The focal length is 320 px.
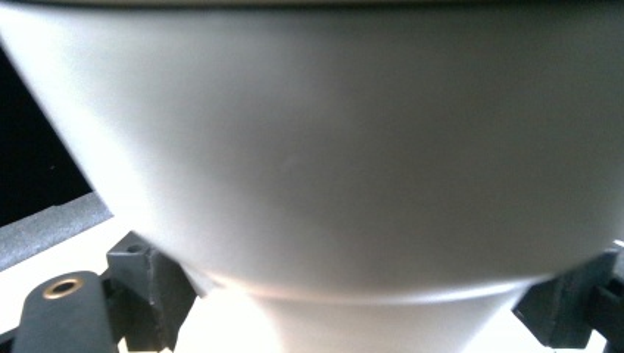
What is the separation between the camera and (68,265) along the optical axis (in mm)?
436

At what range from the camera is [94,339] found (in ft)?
0.189

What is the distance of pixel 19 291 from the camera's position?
0.404 meters

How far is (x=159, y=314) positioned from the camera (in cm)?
7.5
